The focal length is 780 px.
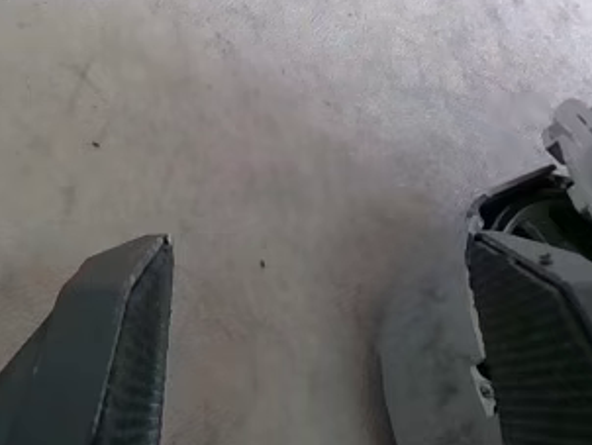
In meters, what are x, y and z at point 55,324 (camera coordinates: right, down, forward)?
(-0.026, 0.011, 0.084)

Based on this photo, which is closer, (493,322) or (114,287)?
(114,287)

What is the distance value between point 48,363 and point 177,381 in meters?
0.027

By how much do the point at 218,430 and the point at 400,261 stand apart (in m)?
0.053

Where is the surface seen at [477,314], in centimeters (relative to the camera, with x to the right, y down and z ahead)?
(2.6, 1.4, 11.7)

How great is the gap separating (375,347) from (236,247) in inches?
1.07

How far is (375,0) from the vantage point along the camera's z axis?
0.188 meters

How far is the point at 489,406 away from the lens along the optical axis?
10.3 cm

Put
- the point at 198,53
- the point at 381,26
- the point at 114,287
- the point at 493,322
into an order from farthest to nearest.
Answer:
the point at 381,26, the point at 198,53, the point at 493,322, the point at 114,287

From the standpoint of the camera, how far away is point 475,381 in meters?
0.105

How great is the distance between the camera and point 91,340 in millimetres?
79

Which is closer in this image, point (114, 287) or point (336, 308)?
point (114, 287)

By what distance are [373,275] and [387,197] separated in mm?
21

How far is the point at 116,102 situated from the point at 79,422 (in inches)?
2.82

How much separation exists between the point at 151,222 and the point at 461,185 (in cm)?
7.5

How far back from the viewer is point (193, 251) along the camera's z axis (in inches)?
4.64

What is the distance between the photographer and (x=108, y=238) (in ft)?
0.357

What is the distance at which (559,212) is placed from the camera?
0.456ft

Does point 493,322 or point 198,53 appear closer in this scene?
point 493,322

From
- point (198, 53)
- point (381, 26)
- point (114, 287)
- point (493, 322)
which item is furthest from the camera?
point (381, 26)

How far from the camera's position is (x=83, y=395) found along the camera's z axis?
0.071 meters

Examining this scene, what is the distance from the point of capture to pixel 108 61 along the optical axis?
0.131m

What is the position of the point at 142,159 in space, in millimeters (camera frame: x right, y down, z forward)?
(-25, -10, 123)
